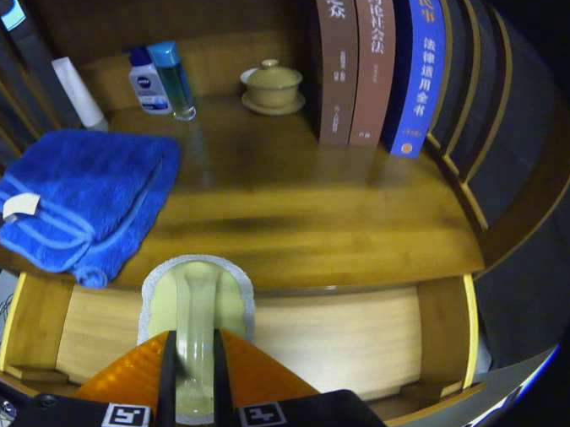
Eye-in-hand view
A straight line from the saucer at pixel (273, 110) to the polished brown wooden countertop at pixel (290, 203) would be 6.5 inches long.
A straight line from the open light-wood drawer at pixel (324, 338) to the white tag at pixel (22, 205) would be 14.5 inches long.
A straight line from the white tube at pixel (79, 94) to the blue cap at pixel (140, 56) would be 4.4 inches long.
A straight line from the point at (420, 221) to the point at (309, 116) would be 8.4 inches long.
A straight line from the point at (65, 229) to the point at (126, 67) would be 12.5 inches long.
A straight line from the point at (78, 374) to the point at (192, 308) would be 11.4 inches long.
